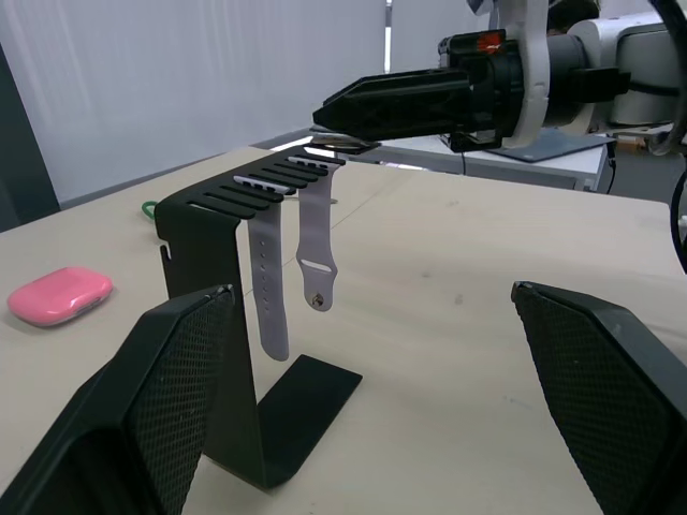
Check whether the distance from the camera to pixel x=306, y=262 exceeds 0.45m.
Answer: No.
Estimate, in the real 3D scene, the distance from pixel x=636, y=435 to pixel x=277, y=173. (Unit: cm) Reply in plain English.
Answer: From pixel x=636, y=435 to pixel x=277, y=173 it is 17.5cm.
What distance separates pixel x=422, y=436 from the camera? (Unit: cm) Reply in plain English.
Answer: Pixel x=422, y=436 lies at roughly 27.0cm from the camera.
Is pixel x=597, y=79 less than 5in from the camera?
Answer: No.
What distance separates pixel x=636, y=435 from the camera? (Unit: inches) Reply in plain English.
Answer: Measured from the camera, pixel x=636, y=435 is 2.4in away.
